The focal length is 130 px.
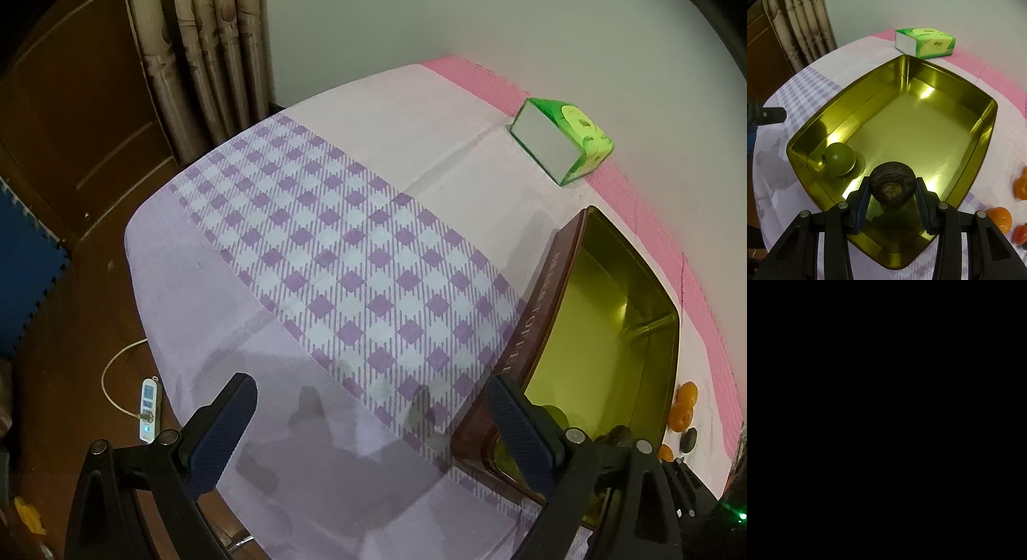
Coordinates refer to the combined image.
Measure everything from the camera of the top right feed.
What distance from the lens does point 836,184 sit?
14.6 cm

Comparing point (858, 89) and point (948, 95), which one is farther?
point (948, 95)

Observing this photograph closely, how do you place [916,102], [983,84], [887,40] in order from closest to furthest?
[916,102]
[983,84]
[887,40]

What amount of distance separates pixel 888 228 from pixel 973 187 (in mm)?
113

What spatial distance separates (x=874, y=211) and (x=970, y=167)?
11.5 cm

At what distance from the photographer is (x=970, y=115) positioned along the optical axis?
0.181m

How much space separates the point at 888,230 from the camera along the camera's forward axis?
0.387 ft

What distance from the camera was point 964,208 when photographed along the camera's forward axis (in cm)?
12.1

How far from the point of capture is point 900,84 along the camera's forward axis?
219 mm

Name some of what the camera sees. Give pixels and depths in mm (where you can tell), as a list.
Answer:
- green tissue box (925,43): 227 mm
- gold tin tray (985,129)
- red tomato (1022,234)
- green tomato (840,159): 131 mm

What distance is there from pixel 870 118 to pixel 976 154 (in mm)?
148

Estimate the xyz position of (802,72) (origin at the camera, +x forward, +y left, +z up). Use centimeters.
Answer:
(29.7, 25.2, 20.1)

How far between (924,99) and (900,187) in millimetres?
150

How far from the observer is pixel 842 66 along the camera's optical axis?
275mm

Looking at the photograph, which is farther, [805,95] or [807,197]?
[805,95]

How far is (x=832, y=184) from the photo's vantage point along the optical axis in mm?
147

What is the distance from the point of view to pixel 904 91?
21.0cm

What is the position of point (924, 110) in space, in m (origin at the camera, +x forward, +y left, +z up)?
(0.188, -0.055, 0.044)
